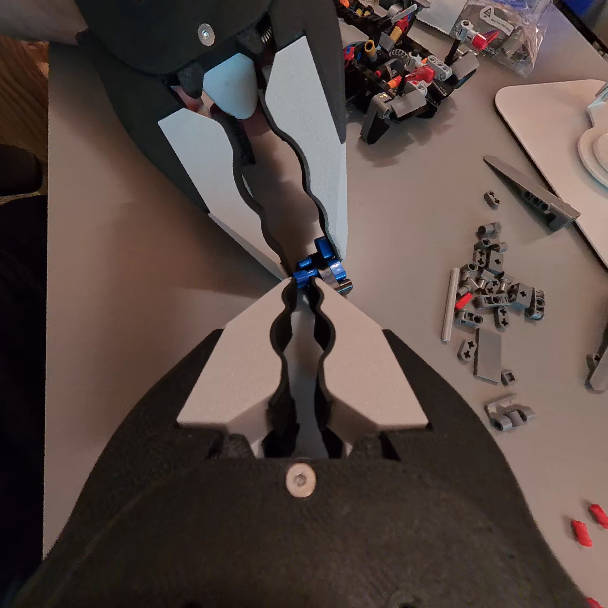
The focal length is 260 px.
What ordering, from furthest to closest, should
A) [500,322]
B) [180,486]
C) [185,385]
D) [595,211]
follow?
[595,211] → [500,322] → [185,385] → [180,486]

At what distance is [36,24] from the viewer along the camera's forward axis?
0.195 m

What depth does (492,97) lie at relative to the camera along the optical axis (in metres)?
0.258

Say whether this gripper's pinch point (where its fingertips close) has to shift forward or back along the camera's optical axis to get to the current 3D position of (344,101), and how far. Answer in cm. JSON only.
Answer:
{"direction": "back", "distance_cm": 4.0}

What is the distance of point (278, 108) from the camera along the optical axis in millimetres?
111

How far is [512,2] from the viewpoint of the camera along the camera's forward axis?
274 millimetres

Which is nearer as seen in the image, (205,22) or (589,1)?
(205,22)

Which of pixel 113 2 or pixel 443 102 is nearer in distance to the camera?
pixel 113 2

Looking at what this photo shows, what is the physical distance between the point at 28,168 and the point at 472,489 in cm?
55.0

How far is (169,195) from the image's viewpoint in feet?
0.592

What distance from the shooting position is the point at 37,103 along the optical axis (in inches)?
17.00

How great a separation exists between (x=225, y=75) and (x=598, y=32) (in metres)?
0.518

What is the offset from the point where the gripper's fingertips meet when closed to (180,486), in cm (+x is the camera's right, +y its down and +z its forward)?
(-2.4, 4.9, -10.4)

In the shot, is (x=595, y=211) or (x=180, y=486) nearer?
(x=180, y=486)

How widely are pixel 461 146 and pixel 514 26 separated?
0.172m

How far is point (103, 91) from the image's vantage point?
0.667 feet

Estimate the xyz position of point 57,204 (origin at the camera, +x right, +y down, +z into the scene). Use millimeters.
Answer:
(-163, -66, 168)

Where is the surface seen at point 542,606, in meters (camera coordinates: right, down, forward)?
(0.034, 0.043, 0.036)

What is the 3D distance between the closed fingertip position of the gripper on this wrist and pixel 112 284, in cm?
11.7

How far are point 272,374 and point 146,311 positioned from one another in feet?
0.379

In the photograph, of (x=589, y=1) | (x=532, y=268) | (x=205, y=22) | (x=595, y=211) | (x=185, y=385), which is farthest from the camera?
(x=589, y=1)

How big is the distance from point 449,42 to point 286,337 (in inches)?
15.14

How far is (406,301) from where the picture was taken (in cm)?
17.4

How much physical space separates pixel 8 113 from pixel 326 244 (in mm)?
651

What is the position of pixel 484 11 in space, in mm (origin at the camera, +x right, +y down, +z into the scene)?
(186, -301, 262)

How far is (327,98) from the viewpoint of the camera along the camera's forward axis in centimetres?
11.1

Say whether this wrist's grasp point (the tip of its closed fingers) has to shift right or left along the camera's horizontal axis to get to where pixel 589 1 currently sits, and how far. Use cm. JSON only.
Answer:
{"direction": "right", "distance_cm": 39.0}
